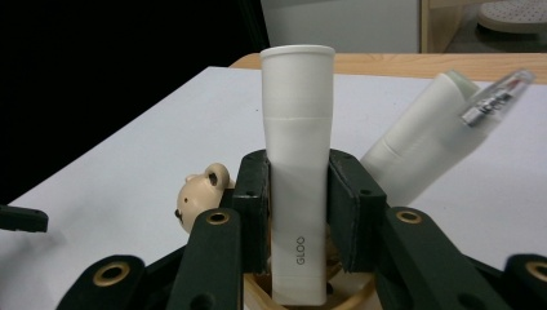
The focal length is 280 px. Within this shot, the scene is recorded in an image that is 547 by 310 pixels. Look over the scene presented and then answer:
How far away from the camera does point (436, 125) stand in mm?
80

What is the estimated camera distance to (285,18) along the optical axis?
1.572 meters

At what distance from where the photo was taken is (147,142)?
0.379 m

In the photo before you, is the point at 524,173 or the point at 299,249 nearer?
the point at 299,249

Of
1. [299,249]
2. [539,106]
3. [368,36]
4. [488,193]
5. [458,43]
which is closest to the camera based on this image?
[299,249]

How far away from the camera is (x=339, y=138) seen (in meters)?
0.260

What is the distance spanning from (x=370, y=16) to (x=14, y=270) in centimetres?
146.3

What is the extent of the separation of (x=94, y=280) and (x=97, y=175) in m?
0.359

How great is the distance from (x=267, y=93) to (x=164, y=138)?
317 millimetres

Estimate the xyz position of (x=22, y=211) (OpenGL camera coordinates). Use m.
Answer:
(-0.234, -0.053, -0.260)

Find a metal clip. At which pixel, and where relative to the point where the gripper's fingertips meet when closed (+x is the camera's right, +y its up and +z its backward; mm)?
(497,97), offset (39, 19, 53)

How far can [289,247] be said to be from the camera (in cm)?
8.6

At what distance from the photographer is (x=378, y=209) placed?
0.070 metres

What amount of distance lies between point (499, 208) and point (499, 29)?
1.663 meters

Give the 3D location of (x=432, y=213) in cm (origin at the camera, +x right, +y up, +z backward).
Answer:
(10.2, -3.8, -17.7)

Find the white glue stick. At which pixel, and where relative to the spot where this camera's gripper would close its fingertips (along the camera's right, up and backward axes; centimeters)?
(297, 194), offset (-0.1, -0.6, 2.7)

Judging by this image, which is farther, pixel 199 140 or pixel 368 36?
pixel 368 36

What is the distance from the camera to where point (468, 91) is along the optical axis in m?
0.074

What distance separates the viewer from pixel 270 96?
88mm
